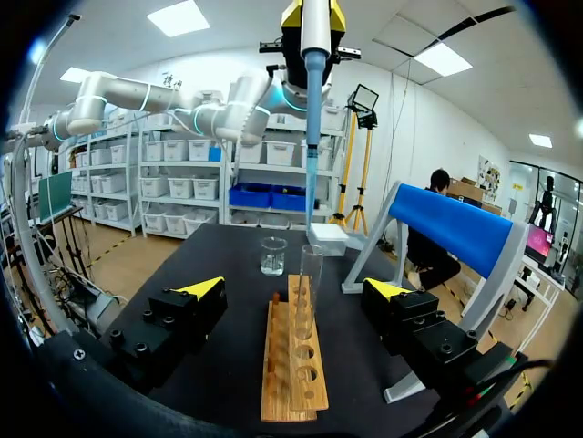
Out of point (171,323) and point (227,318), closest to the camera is point (171,323).
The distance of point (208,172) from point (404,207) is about 93.6 inches.
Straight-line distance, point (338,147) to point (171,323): 87.7 inches.
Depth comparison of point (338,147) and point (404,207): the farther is point (338,147).
